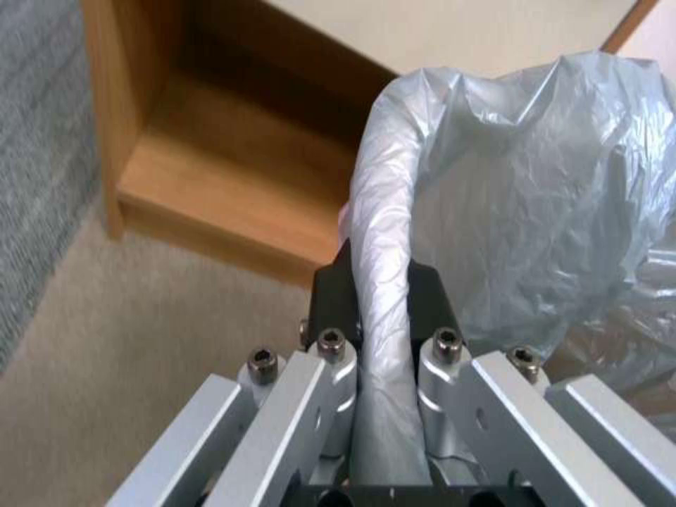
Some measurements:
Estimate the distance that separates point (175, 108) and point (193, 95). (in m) Approximately 0.033 m.
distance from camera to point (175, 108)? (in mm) Approximately 443 mm.
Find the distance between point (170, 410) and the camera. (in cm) Approximately 34.8 cm.
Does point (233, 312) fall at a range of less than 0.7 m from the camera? Yes.
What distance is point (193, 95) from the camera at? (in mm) Approximately 466 mm.
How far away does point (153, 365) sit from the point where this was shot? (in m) Approximately 0.361 m.
